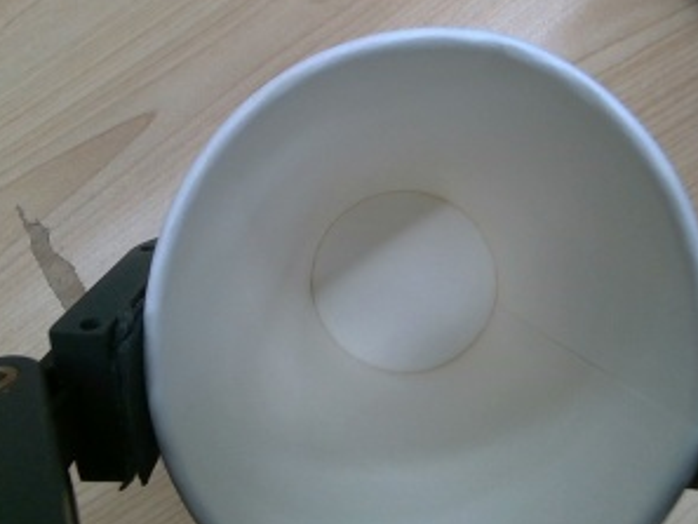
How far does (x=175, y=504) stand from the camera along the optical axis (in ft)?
0.502

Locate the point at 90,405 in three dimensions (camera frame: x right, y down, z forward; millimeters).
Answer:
(-34, 19, 66)

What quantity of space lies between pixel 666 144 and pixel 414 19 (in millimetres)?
89

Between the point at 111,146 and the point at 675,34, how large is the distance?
185 mm

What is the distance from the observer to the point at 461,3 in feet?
0.546

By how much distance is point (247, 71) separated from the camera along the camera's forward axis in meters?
0.163

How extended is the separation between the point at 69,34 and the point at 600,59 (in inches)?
6.82

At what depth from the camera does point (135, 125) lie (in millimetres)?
161

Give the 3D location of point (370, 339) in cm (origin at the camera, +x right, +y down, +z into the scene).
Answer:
(0.5, 2.0, 13.4)

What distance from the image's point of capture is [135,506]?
15.2 centimetres

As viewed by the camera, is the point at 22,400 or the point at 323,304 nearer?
the point at 22,400

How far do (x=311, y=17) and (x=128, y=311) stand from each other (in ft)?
0.428

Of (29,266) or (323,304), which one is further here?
(29,266)

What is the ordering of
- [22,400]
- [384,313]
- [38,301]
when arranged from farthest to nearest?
[38,301]
[384,313]
[22,400]

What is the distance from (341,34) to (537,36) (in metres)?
0.063

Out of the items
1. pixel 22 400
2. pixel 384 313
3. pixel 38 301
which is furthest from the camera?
pixel 38 301

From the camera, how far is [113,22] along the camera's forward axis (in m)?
0.163

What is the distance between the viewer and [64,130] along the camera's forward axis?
0.160 metres

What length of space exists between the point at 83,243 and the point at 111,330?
0.108 metres

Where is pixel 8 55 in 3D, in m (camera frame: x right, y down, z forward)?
(-0.112, -0.068, 0.162)

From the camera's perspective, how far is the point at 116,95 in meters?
0.162

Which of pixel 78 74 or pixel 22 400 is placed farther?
pixel 78 74

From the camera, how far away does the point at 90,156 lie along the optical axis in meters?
0.160
